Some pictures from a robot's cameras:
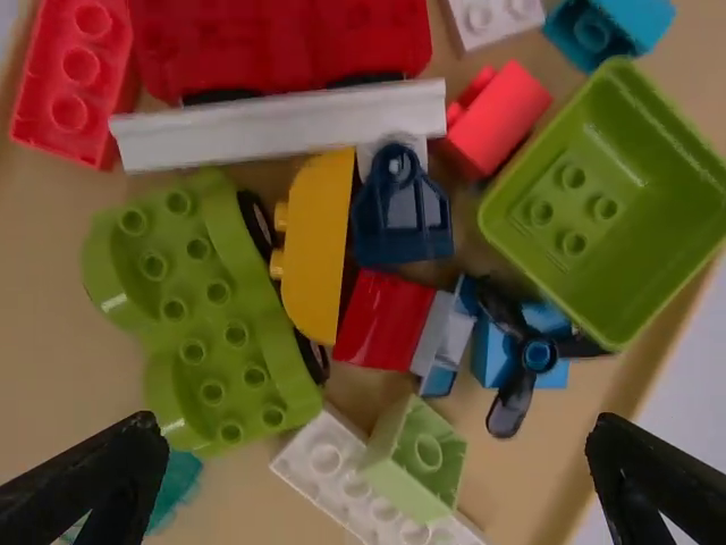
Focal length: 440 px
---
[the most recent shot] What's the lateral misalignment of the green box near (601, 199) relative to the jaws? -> Right: 8.1cm
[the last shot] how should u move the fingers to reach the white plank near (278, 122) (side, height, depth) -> Left: 2.9cm; up: 5.6cm; forward: 7.0cm
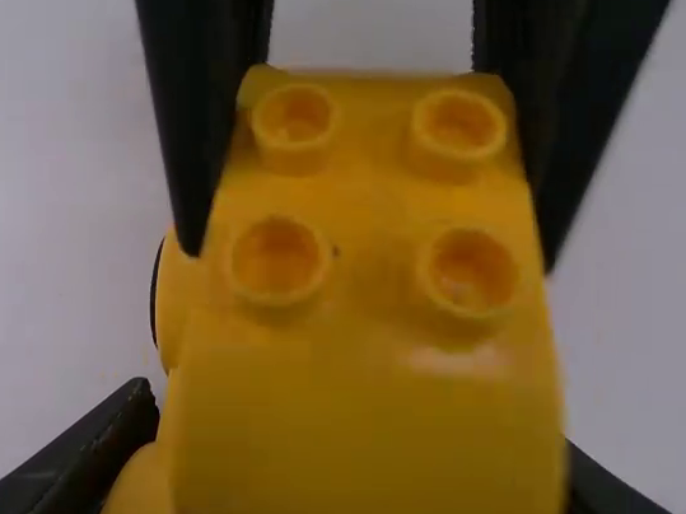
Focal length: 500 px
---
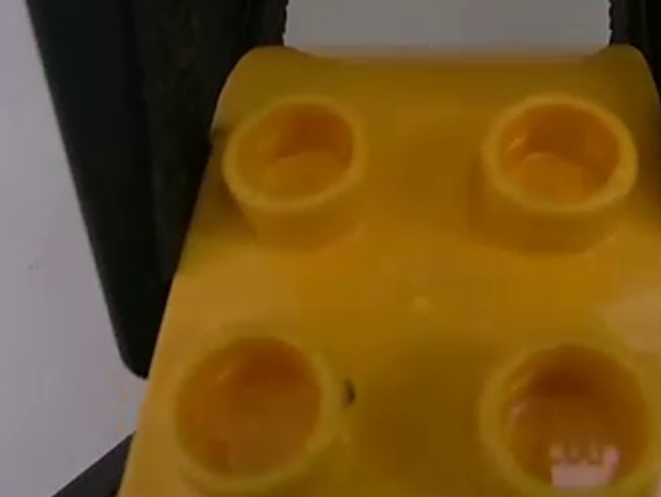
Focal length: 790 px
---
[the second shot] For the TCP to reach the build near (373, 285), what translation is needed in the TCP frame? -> Right: 0.6cm; up: 4.7cm; back: 3.0cm
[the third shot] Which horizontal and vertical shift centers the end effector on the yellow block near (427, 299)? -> Right: 0.0cm; up: 4.3cm
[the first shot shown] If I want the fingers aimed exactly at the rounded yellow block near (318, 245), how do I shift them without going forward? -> Left: 1.8cm; up: 1.8cm
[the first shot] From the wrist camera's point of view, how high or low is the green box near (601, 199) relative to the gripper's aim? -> Up: 2.9cm
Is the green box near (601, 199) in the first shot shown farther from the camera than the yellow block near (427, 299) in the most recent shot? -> Yes
